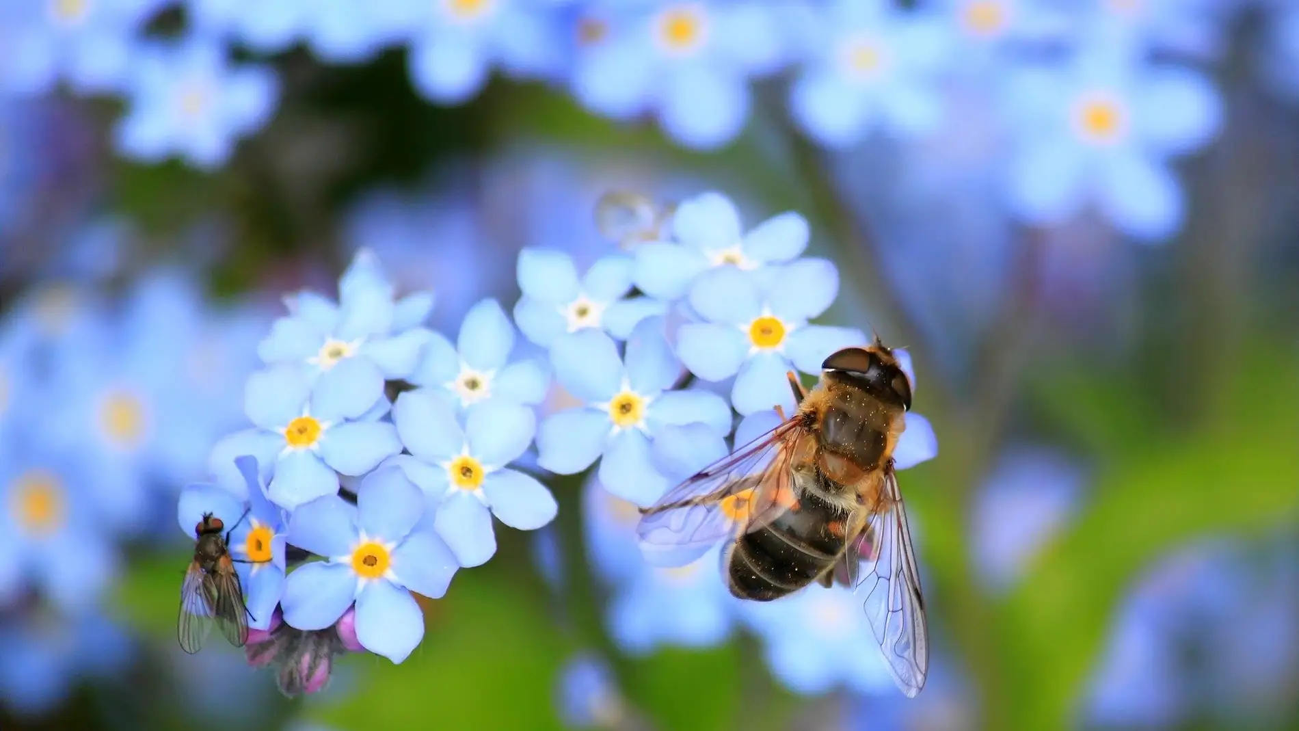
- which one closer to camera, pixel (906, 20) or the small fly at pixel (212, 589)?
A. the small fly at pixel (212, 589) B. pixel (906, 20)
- A
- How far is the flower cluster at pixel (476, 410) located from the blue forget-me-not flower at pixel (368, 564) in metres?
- 0.009 meters.
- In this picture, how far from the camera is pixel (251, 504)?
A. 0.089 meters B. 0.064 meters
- A
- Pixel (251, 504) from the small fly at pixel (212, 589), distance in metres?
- 0.004 meters.
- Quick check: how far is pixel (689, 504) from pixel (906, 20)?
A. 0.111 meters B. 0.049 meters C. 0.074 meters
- B
